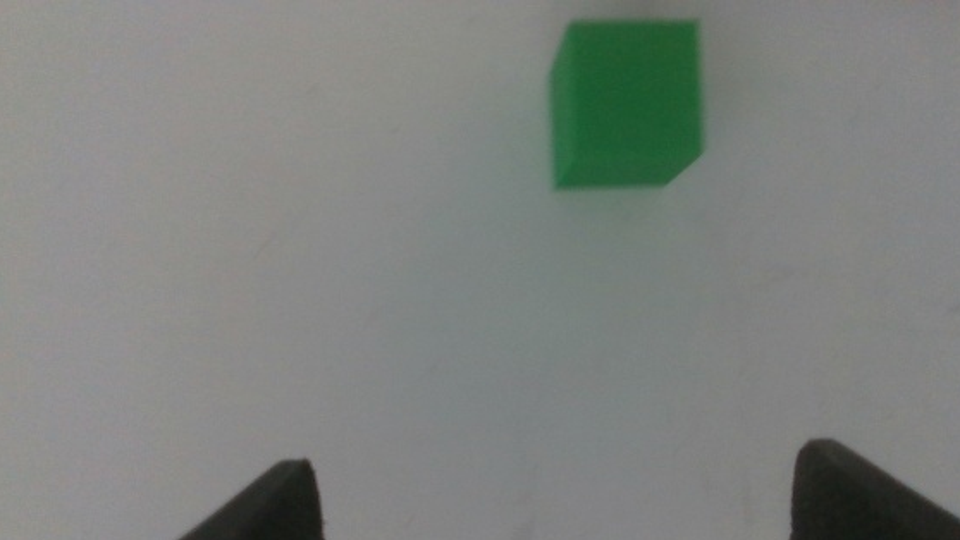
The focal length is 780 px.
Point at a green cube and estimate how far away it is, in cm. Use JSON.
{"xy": [627, 71], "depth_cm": 28.7}
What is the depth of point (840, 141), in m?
0.35
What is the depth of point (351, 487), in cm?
31.7
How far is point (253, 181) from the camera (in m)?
0.32
